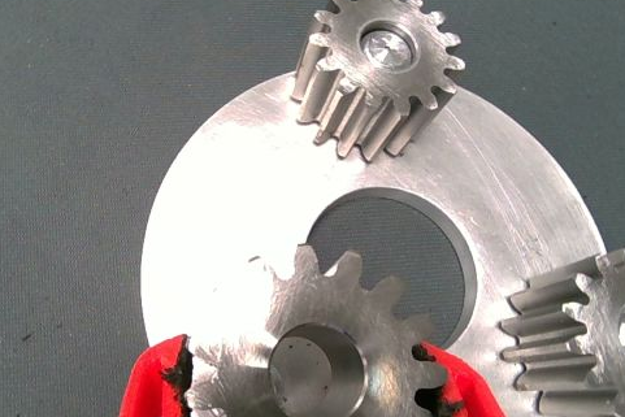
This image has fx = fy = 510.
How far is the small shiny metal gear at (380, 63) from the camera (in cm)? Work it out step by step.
True size ≈ 4.3 cm
Edge pixels: (349, 153), (402, 2)
Size in the image = √((402 - 349)² + (153 - 2)²) = 160 px
Distance from the camera = focal length · true size / size in the image = 510 · 4.3 / 160 = 13.7 cm
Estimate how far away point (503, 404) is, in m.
0.13
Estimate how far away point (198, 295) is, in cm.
13.2
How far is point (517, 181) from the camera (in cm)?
15.4
